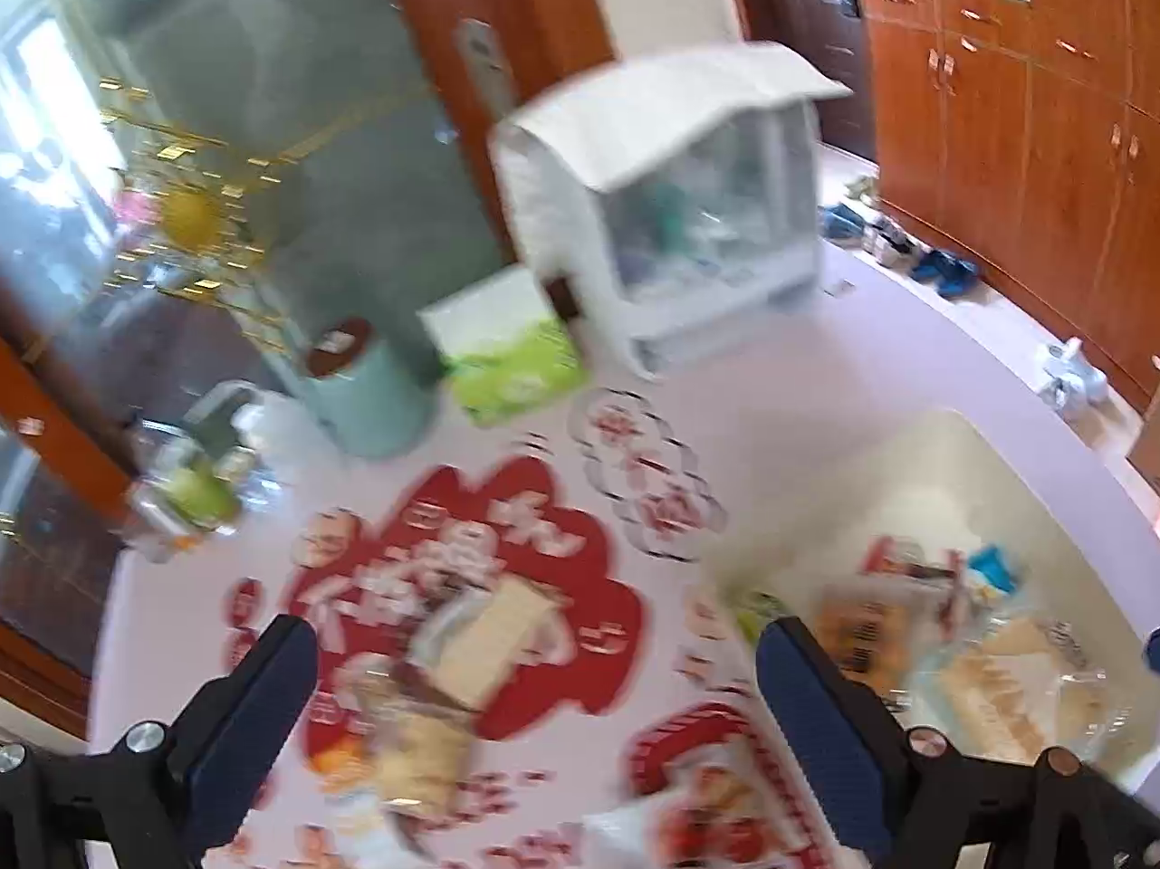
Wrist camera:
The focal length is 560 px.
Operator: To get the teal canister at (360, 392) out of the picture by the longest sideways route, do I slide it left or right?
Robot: right
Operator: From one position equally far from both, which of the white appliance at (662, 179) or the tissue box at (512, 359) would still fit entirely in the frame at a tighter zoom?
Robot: the tissue box
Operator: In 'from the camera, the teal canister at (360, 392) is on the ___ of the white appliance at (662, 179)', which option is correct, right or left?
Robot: left
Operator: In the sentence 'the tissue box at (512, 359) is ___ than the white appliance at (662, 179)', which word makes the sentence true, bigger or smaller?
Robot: smaller
